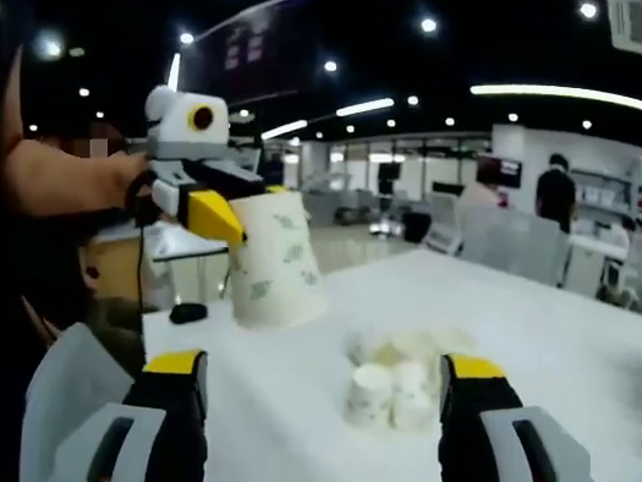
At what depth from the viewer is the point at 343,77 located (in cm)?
357.1

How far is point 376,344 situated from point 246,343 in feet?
0.847

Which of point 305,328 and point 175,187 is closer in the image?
point 175,187

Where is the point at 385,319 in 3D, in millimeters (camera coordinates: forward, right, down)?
(594, 157, 191)

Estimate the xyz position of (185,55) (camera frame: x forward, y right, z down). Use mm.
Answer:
(660, -489, -670)

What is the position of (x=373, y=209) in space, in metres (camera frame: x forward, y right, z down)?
(5.650, 1.168, -0.692)

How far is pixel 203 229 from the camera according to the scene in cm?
15.3

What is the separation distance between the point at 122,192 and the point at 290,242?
0.735 feet

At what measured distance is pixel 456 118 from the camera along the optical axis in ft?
14.288

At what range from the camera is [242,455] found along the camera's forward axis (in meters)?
0.230

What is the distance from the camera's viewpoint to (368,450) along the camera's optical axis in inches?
9.79

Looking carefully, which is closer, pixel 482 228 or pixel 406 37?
pixel 482 228

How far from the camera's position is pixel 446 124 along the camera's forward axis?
4671mm

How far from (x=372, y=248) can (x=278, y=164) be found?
3.182 m

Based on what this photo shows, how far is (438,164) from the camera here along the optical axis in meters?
5.133

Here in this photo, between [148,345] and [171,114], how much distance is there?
46.3 cm

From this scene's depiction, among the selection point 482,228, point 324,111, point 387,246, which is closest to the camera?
point 482,228

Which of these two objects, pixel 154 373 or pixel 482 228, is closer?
pixel 154 373

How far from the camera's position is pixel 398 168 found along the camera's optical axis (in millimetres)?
4574

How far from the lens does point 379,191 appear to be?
4.969 metres

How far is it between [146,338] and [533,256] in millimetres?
1330

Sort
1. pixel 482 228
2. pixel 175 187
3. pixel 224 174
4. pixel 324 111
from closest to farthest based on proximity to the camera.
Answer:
1. pixel 175 187
2. pixel 224 174
3. pixel 482 228
4. pixel 324 111

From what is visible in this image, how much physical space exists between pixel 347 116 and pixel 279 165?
1994 mm
